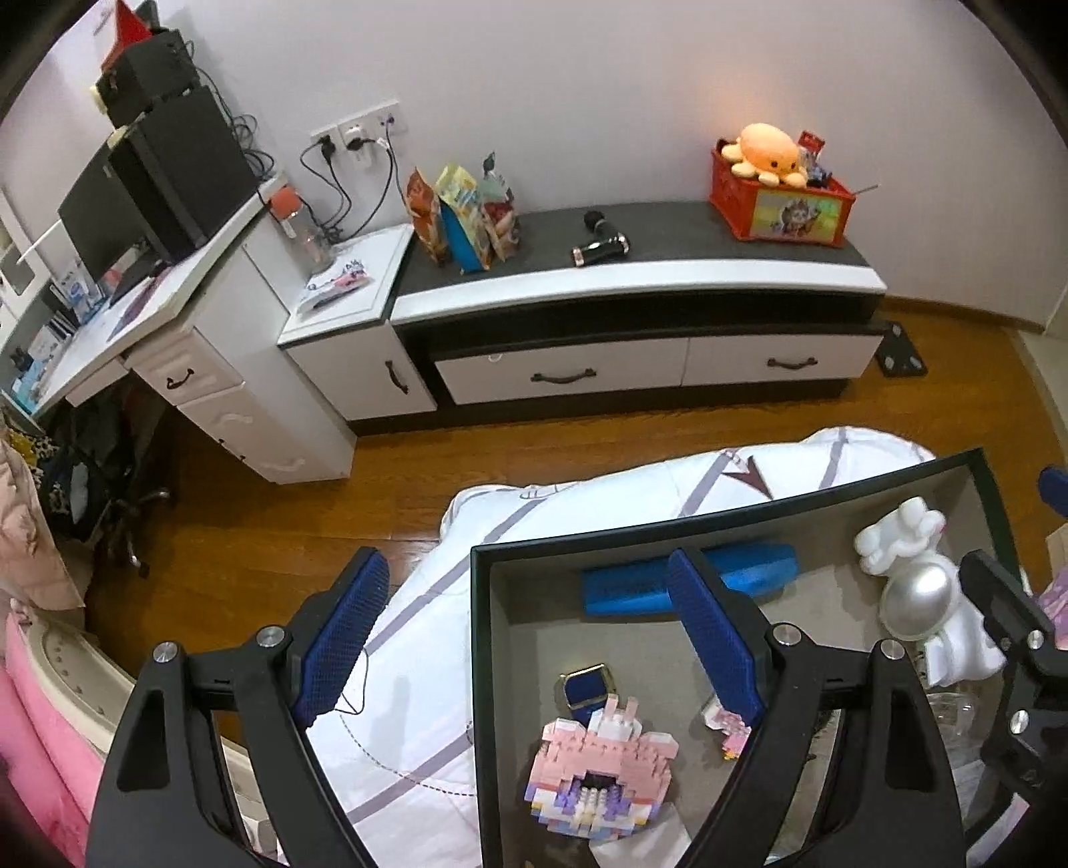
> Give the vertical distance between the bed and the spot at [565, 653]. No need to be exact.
0 centimetres
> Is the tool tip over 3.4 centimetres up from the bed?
yes
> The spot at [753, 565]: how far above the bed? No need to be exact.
2 centimetres
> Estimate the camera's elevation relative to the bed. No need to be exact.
20 centimetres
